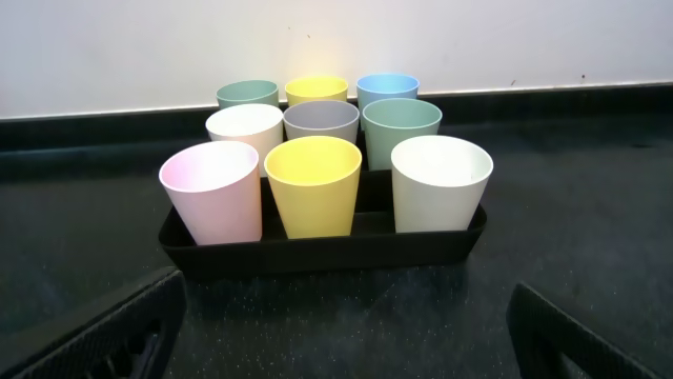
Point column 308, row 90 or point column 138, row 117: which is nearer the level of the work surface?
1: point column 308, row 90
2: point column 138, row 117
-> 2
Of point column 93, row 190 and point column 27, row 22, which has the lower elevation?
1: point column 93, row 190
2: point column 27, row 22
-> 1
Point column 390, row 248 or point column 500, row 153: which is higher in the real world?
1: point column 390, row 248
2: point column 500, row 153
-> 1
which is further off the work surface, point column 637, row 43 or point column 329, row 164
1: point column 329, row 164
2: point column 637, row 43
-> 2
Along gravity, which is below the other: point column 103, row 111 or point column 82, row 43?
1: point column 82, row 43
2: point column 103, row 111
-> 2
